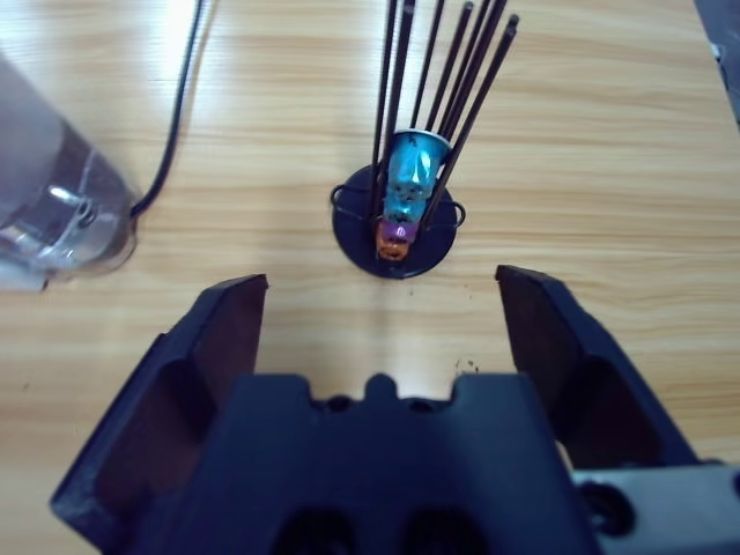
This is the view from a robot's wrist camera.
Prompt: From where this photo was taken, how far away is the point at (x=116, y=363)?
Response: 26.3 centimetres

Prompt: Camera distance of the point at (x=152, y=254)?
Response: 28.5 centimetres

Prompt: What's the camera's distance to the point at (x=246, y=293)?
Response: 10.8 centimetres

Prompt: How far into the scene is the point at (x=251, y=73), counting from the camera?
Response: 33.3 centimetres

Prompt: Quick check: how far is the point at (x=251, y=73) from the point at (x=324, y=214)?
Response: 16.5 centimetres

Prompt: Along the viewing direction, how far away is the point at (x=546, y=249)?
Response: 31.7 centimetres

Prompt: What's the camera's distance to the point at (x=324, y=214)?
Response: 30.6 centimetres

